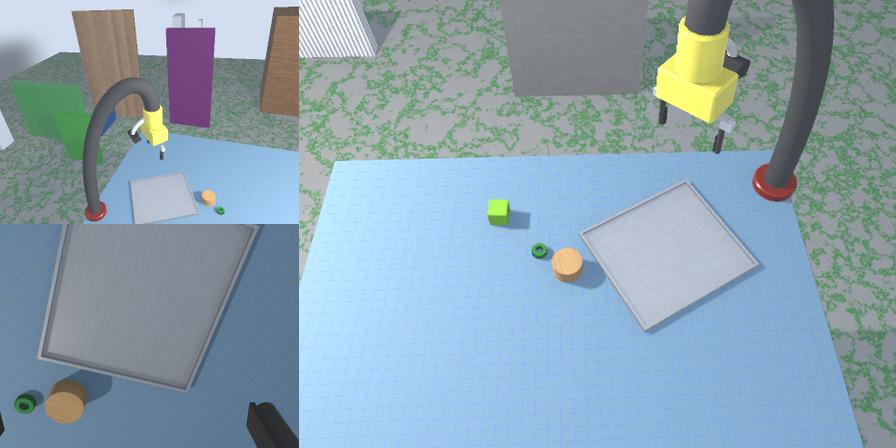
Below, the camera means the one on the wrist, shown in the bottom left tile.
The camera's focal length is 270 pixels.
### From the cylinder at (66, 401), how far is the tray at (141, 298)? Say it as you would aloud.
Nineteen centimetres

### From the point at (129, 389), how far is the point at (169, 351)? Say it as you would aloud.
Nine centimetres

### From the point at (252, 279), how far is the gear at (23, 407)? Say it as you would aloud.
Forty centimetres

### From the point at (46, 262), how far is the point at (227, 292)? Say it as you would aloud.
Twenty-five centimetres

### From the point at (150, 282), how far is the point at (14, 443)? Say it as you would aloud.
Thirty-five centimetres

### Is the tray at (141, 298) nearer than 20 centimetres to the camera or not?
No

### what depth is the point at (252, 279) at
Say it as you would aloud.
Thirty-nine centimetres

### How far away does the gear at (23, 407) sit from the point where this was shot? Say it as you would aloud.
Forty-three centimetres

